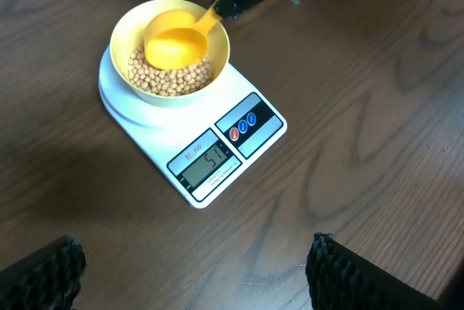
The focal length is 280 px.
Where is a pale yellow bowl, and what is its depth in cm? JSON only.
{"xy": [128, 34], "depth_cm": 30.1}
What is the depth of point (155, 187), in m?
0.319
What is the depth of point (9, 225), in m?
0.295
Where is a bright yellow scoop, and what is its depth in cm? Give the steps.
Pixel: (175, 34)
Endpoints: (144, 42), (207, 35)
Size in the image = √((207 − 144)² + (42 − 35)²) = 63 px
True size ≈ 6.3 cm
Depth = focal length × true size ÷ size in the image = 280 × 6.3 ÷ 63 = 28.0 cm
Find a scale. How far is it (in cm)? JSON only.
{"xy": [204, 139], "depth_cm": 31.8}
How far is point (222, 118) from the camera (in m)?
0.327
